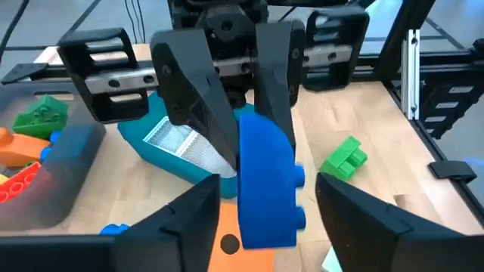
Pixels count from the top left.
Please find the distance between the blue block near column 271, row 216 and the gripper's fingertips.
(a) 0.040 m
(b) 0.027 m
(b) 0.027 m

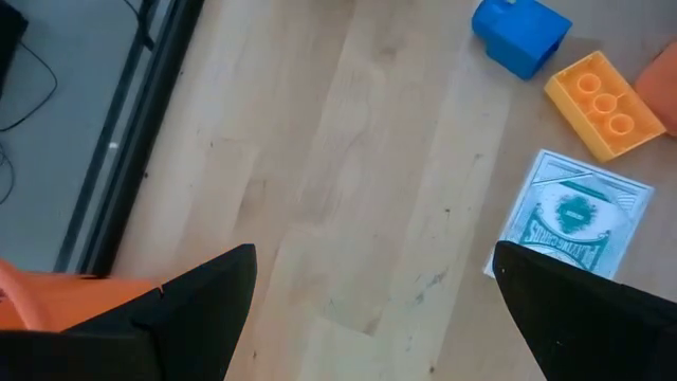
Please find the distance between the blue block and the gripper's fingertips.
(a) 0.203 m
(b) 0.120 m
(a) 0.203 m

